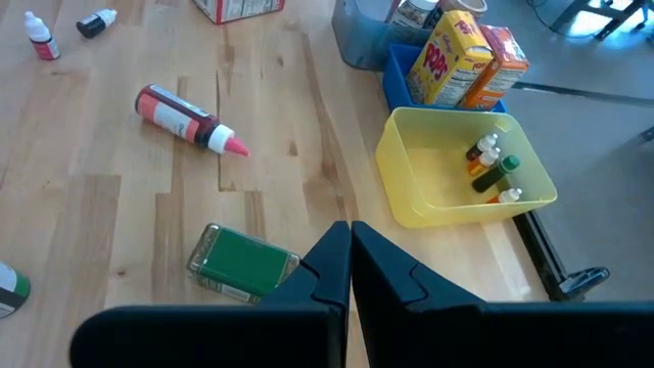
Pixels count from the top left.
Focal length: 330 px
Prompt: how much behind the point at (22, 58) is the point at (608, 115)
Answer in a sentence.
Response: Measured from the camera, the point at (608, 115) sits behind the point at (22, 58) by 193.3 centimeters.

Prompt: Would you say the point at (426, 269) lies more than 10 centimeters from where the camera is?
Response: nope

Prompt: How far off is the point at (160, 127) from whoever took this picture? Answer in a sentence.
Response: The estimated depth of the point at (160, 127) from the camera is 34.8 centimeters.

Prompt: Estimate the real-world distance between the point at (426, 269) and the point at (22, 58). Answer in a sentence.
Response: The direct distance between the point at (426, 269) and the point at (22, 58) works out to 45.6 centimeters.

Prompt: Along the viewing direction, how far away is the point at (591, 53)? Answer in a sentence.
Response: The point at (591, 53) appears at a camera distance of 261.3 centimeters.

